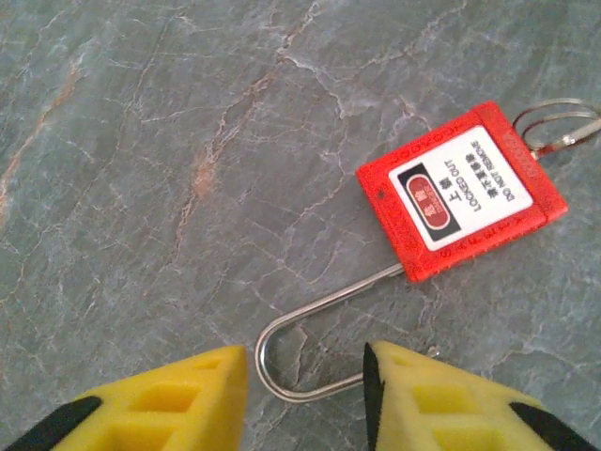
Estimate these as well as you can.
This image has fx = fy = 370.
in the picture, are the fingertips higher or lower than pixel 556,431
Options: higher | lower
higher
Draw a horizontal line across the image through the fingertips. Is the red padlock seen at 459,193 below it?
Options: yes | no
no
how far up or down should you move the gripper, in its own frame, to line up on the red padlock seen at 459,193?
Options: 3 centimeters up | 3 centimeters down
3 centimeters up
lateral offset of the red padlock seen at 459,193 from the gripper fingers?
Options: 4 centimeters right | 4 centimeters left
4 centimeters right
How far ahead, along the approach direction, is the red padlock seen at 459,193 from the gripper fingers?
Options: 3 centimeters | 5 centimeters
3 centimeters
